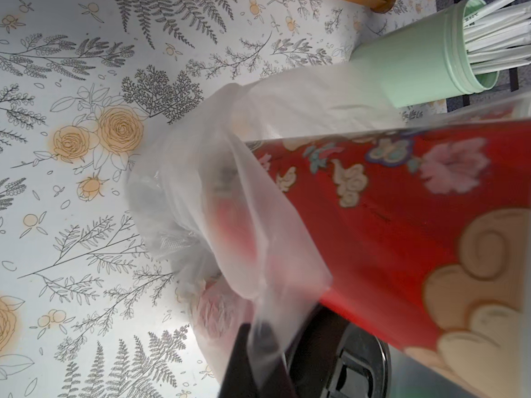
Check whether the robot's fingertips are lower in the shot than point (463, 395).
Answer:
No
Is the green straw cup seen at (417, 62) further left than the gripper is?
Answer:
No
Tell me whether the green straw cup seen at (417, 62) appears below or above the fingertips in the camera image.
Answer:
Above
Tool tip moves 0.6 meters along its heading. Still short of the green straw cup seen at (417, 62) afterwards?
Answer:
No
